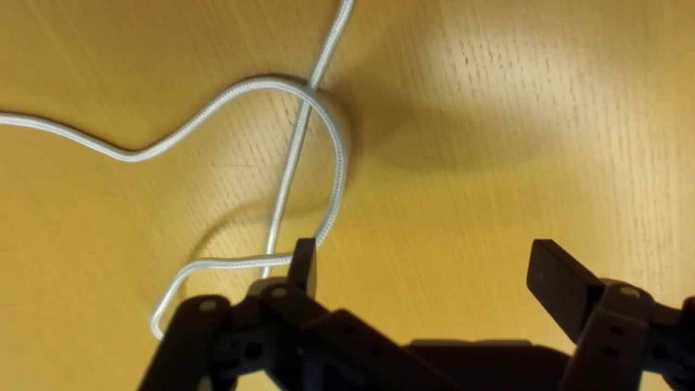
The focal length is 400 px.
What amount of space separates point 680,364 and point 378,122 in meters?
0.174

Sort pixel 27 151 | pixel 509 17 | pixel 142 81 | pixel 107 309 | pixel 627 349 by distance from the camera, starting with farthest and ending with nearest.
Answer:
pixel 107 309 > pixel 27 151 > pixel 142 81 > pixel 509 17 > pixel 627 349

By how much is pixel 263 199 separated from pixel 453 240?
0.131 metres

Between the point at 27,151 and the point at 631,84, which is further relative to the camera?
the point at 27,151

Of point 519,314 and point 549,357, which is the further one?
point 519,314

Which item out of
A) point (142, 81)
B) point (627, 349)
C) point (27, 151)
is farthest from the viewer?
point (27, 151)

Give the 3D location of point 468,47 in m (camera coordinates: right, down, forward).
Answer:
(0.065, -0.082, 0.218)

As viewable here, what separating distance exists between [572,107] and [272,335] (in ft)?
0.690

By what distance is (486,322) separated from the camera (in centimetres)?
29.8

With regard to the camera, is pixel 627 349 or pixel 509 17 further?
pixel 509 17

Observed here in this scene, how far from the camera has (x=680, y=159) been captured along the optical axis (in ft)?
0.781

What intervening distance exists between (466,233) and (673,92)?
0.139 meters

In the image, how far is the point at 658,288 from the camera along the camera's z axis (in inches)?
10.88

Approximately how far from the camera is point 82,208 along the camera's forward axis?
0.901 ft

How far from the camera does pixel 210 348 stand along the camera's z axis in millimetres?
94

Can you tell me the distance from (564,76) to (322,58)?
0.443 feet

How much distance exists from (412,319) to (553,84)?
18.6 cm

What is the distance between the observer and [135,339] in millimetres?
328

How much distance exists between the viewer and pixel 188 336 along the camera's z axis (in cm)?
9.5

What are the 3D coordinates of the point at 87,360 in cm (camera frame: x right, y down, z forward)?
(-22.6, 14.1, 34.4)

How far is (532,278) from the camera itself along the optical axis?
0.159m

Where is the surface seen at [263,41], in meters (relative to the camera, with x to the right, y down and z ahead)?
(-0.048, -0.087, 0.222)

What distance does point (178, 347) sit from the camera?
3.60 inches
